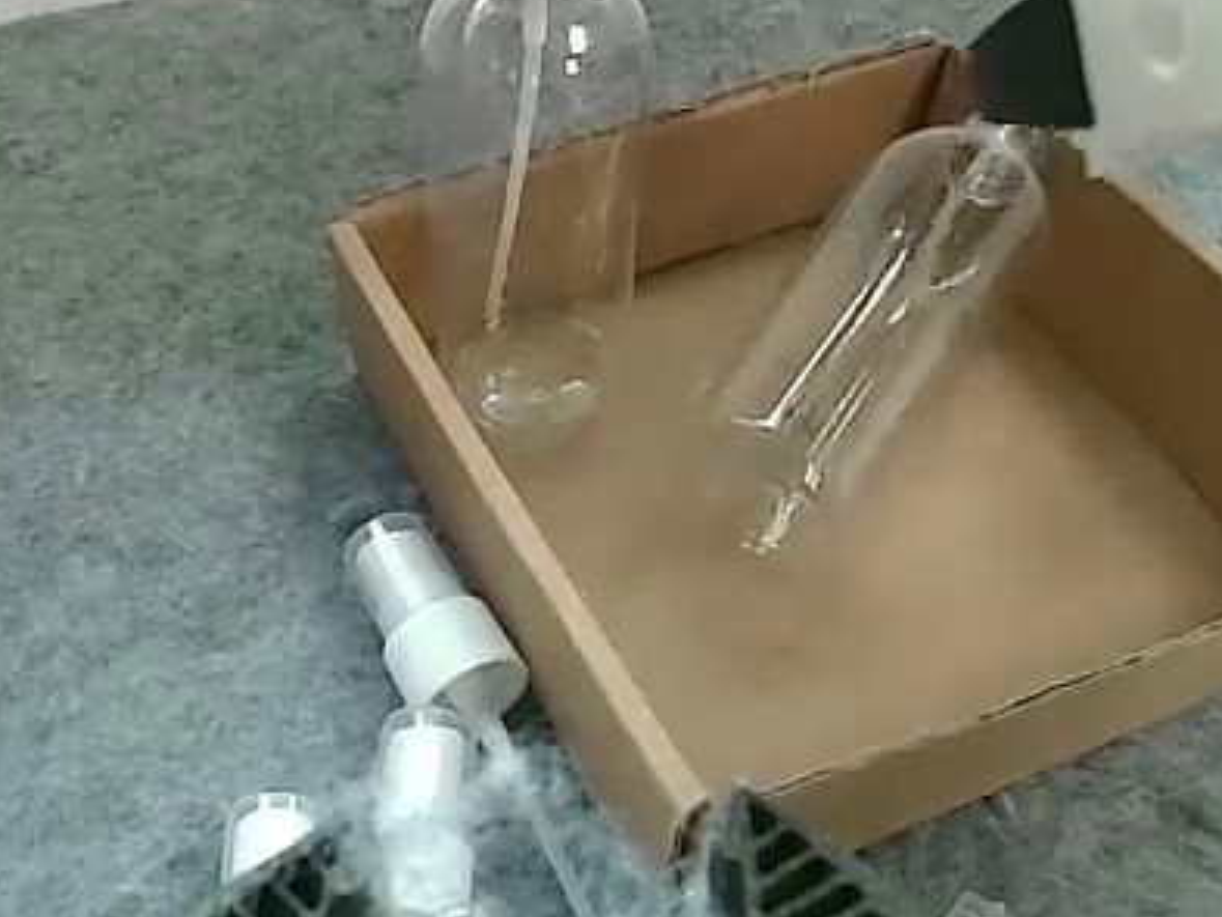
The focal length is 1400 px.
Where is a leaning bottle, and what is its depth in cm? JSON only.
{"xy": [878, 321], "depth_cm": 29.9}
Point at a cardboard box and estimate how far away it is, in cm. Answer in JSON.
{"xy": [1080, 704], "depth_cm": 22.6}
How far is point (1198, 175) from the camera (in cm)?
34.7
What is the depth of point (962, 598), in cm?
27.4
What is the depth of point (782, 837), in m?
0.125
